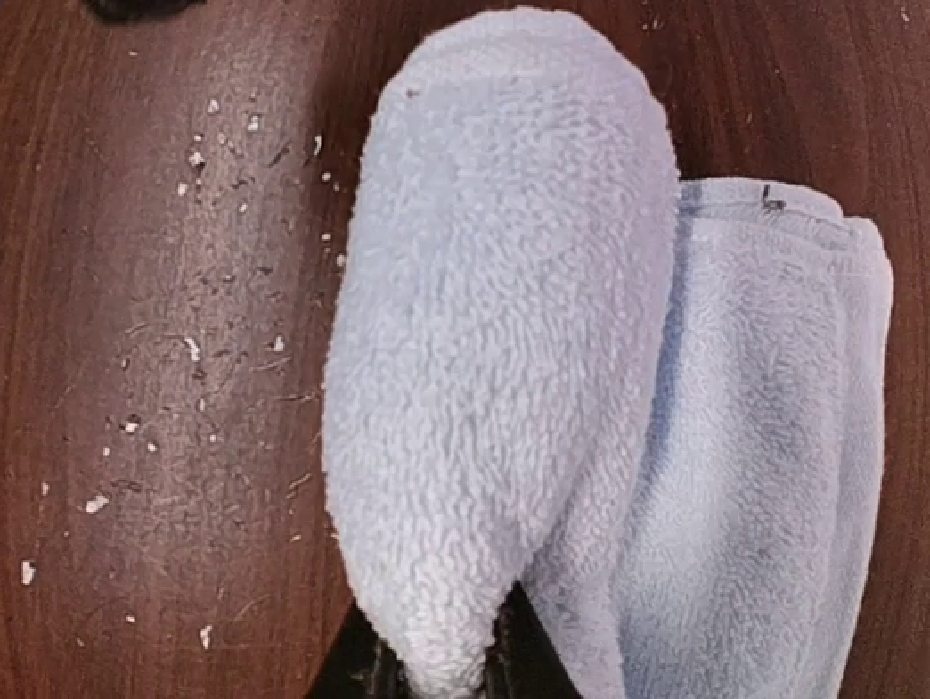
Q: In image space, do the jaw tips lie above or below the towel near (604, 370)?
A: below
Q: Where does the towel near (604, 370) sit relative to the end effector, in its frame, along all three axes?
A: 2.0 cm right, 4.6 cm up, 0.1 cm back
